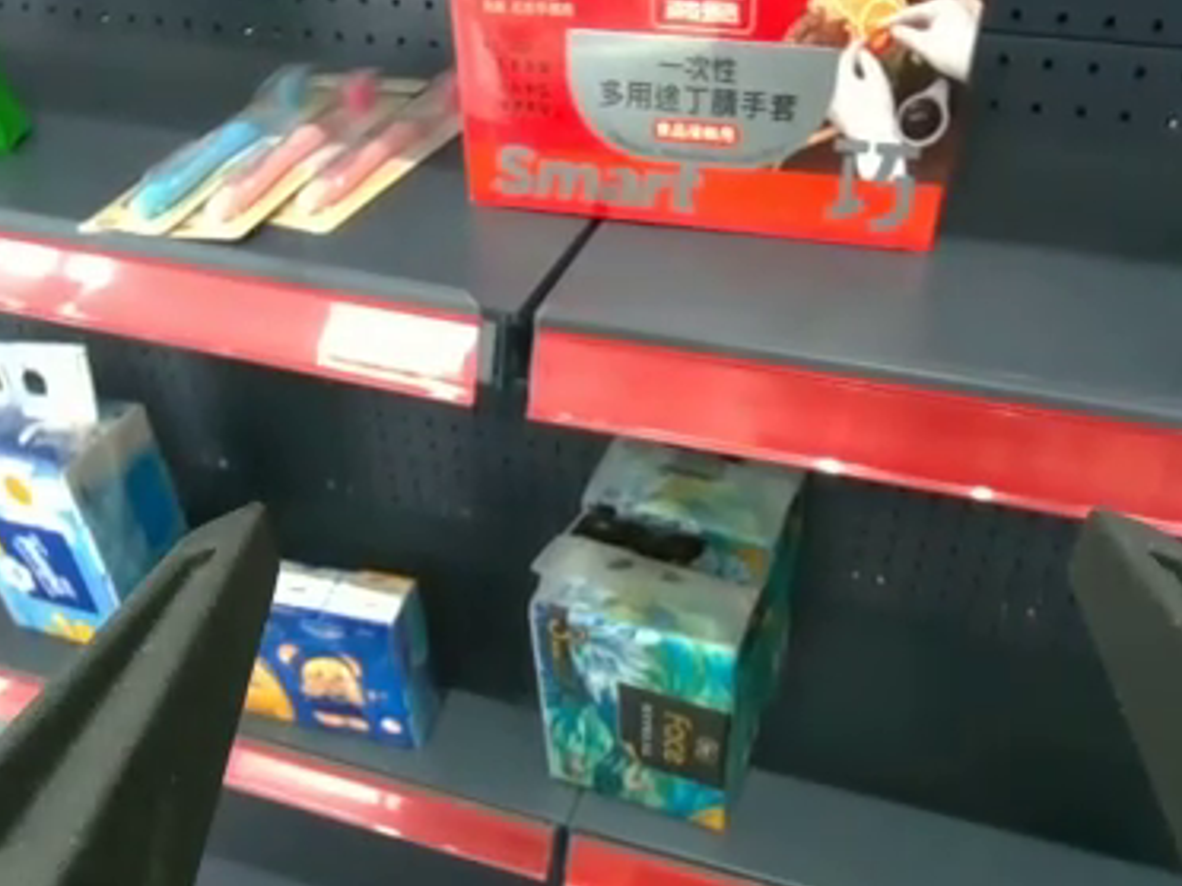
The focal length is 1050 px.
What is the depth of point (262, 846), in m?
1.04
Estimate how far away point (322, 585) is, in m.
0.69
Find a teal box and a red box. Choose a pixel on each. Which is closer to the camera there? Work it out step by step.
Teal box: at (55, 490), depth ≈ 69.0 cm
Red box: at (735, 112), depth ≈ 47.1 cm
Comparison: 47.1 < 69.0
Closer: red box
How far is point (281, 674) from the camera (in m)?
0.72
